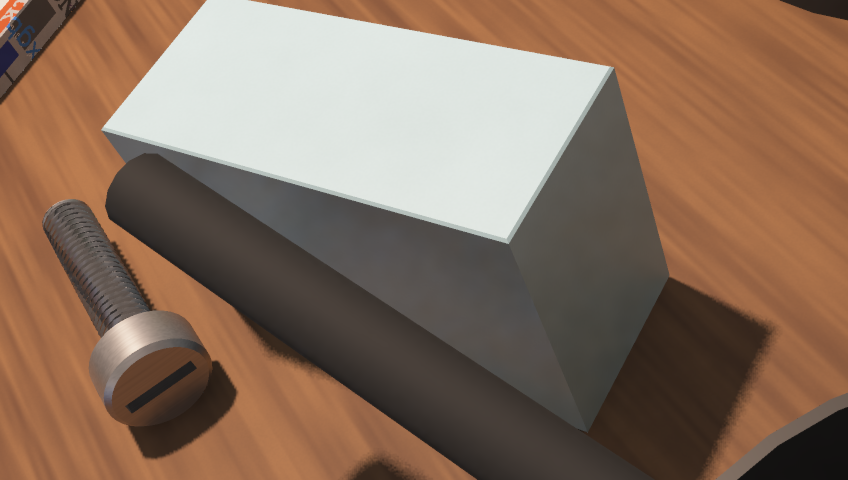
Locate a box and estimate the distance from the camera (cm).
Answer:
(425,180), 32.6 cm

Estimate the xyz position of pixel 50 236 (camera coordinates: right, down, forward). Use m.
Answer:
(-0.141, -0.001, 0.469)

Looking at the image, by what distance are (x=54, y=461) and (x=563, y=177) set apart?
8.69 inches

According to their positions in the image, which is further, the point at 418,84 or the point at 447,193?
the point at 418,84

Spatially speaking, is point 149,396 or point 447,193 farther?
point 149,396

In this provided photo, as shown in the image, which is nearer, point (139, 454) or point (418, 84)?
point (418, 84)

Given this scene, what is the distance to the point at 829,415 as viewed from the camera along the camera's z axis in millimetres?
255

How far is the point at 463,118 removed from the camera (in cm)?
33.5

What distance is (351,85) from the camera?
35.7cm

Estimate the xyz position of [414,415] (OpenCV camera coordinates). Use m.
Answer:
(-0.002, 0.039, 0.277)

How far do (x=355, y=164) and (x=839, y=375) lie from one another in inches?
6.09

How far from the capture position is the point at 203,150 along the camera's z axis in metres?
0.360

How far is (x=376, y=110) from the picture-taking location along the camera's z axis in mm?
348

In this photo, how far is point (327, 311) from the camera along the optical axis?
290 mm

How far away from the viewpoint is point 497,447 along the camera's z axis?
0.875 ft

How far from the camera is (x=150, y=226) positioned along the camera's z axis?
0.315m

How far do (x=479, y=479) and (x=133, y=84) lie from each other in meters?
0.335

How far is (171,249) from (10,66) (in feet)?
0.999
